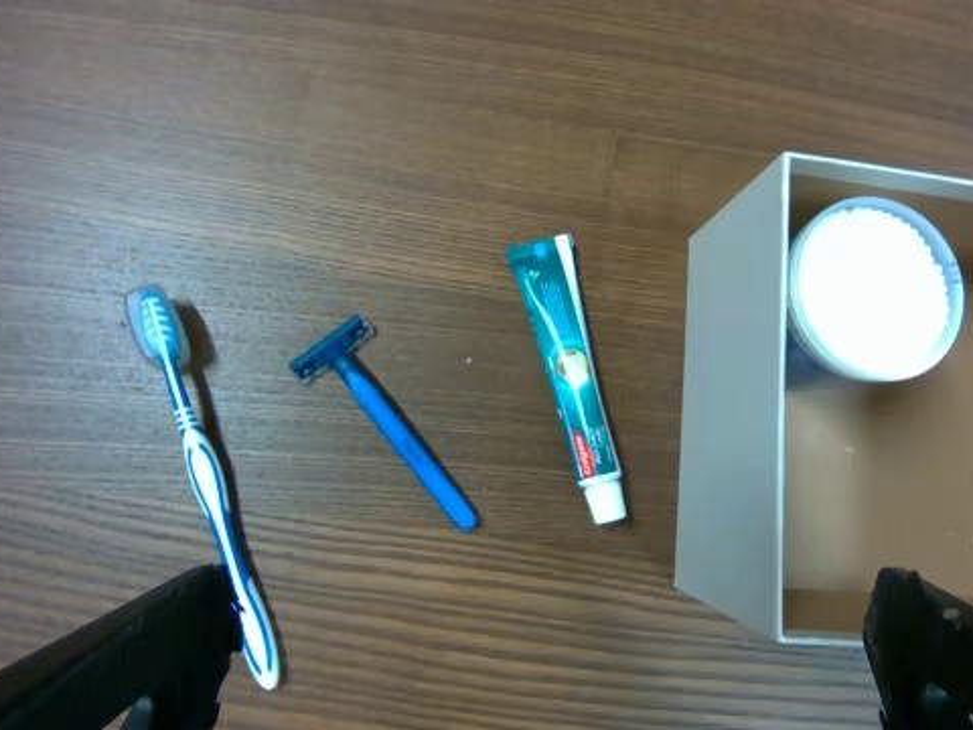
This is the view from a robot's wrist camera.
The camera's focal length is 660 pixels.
Query: To place the blue razor at pixel (382, 418) at the toothpaste tube at pixel (570, 378), which direction across the image would it travel, left or right?
Result: right
Query: With the toothbrush at pixel (199, 477) as reference, answer right or left: where is the blue razor at pixel (382, 418) in the image?
Result: right
Query: Would the fingertips undershoot the toothbrush at pixel (199, 477) if the gripper advanced 10 cm?
Result: yes
